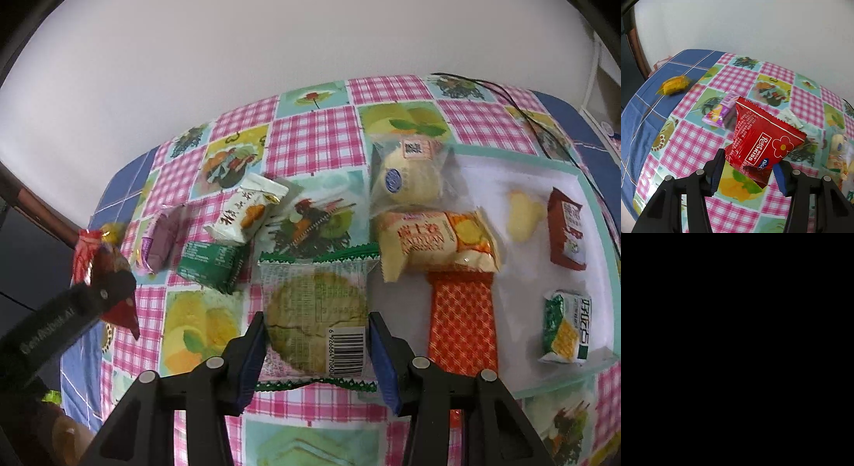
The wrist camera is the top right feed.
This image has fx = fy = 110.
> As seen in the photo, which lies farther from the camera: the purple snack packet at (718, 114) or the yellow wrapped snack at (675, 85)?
the yellow wrapped snack
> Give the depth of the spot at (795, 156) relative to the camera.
214 millimeters
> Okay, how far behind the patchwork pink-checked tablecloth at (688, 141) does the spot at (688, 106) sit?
52 millimeters
